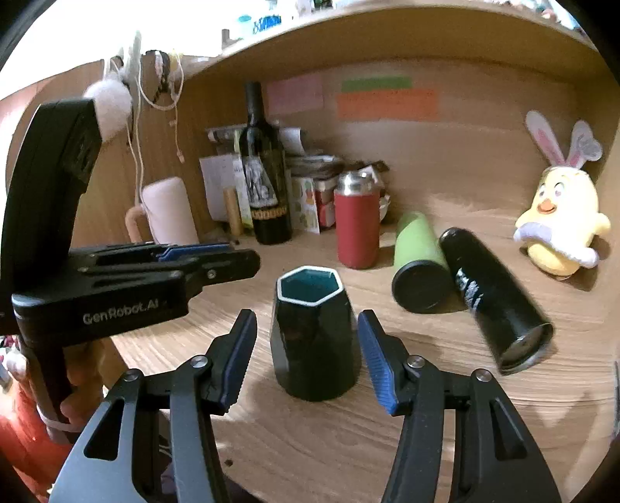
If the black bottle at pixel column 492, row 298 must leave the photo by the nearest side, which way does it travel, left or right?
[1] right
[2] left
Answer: [1] right
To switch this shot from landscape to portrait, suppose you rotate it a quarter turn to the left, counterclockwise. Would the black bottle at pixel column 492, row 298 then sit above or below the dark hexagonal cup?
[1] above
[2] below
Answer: [1] above
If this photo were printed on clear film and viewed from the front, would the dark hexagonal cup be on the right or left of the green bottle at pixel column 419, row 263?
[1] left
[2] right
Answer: [1] left
